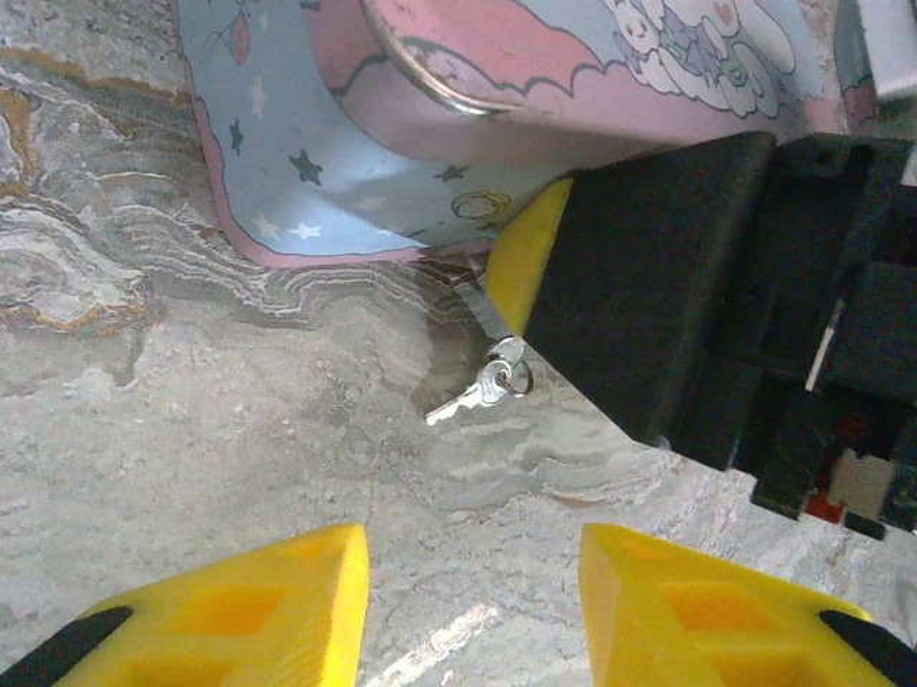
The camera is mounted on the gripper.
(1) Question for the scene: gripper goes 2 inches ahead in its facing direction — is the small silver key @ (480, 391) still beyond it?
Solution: yes
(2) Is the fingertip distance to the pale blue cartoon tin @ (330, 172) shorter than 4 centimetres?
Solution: no
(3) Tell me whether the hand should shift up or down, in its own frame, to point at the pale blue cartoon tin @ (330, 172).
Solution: up
